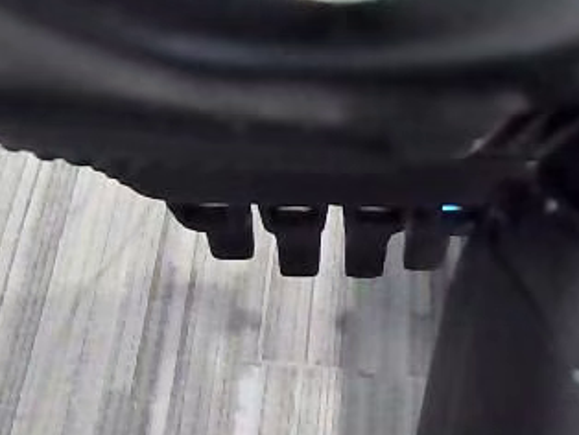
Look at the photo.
1. For this image, determine the depth of pixel <290, 367>.
617 mm.
2. Pixel <115, 417> from pixel <290, 367>, distance?
192 mm.
3. Which of pixel <397, 303> and pixel <115, 417> is at the front, depth-wise?
Pixel <115, 417>.
4. I need to know which is nearer the camera, pixel <150, 50> or pixel <13, 432>.
Pixel <150, 50>.
5. Between pixel <106, 30> and pixel <133, 340>, which is further from where the shot was taken?
Pixel <133, 340>.
